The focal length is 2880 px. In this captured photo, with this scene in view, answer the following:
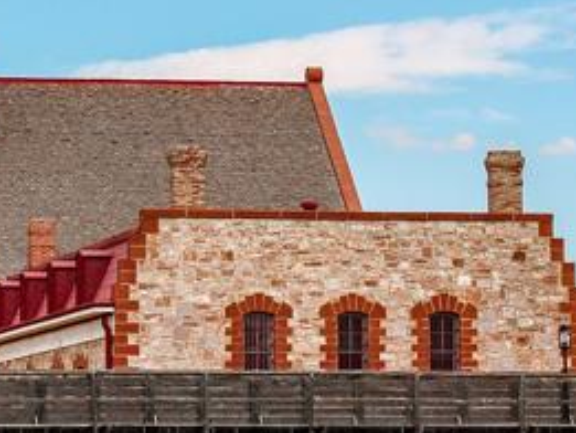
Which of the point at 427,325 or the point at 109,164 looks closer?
the point at 427,325

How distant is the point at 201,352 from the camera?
186 feet

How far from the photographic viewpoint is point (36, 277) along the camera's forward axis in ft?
210

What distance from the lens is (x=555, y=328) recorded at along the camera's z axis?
59243 mm

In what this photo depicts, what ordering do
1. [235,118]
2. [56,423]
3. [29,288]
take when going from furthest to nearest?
[235,118]
[29,288]
[56,423]

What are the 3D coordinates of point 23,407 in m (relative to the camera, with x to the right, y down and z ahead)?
(-4.71, 3.40, 51.08)

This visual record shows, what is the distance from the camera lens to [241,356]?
5699 cm

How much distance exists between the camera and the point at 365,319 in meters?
58.0

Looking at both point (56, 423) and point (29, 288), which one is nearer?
point (56, 423)

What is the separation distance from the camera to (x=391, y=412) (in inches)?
2085

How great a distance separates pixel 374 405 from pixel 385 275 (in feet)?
18.5

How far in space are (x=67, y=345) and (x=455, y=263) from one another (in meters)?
8.48

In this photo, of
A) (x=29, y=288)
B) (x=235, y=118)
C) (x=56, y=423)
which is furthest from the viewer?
(x=235, y=118)

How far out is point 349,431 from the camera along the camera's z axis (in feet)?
174

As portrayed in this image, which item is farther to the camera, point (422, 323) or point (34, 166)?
point (34, 166)

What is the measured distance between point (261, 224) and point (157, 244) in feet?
7.13

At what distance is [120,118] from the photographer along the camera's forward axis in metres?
75.8

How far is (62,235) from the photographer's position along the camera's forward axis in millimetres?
72062

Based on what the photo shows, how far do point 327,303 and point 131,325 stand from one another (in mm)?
4084

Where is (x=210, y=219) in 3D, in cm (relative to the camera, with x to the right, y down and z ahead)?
(-153, 7, 5706)

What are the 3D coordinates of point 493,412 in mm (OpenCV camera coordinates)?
(3799, 3620, 53578)

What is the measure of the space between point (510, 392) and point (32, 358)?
14.6 m

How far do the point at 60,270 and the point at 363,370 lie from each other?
8548 mm
